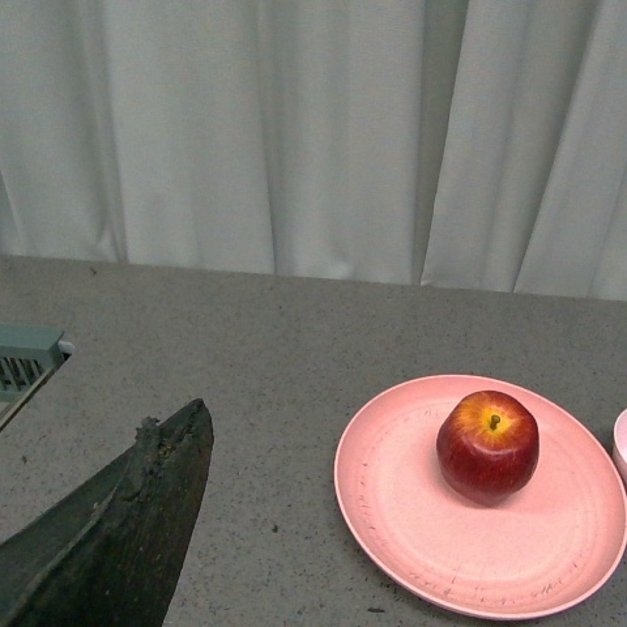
- To nudge the apple with the gripper, which way should the gripper head, right or left, from the camera's view?
= right
- Which sideways direction, right or left, would not bring the gripper nearer to the apple as the camera sees it?
= left
